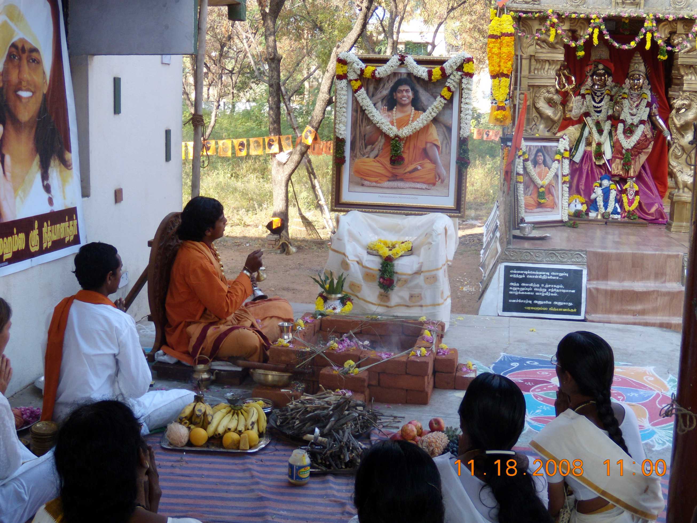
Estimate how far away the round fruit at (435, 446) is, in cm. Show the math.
Endpoints: (443, 432), (425, 451)
Real size ≈ 10.0 cm
Size in the image = √((443 − 425)² + (451 − 432)²) = 26 px
Focal length ≈ 850 px
Depth = focal length × real size ÷ size in the image = 850 × 10.0 ÷ 26 = 326.9 cm
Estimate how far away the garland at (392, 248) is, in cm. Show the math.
Endpoints: (367, 246), (411, 249)
Real size ≈ 27.8 cm
Size in the image = √((411 − 367)² + (249 − 246)²) = 44 px
Depth = focal length × real size ÷ size in the image = 850 × 27.8 ÷ 44 = 537.0 cm
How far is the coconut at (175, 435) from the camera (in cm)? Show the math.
Endpoints: (177, 422), (177, 446)
Real size ≈ 9.6 cm
Size in the image = 446 − 422 = 24 px
Depth = focal length × real size ÷ size in the image = 850 × 9.6 ÷ 24 = 340.0 cm
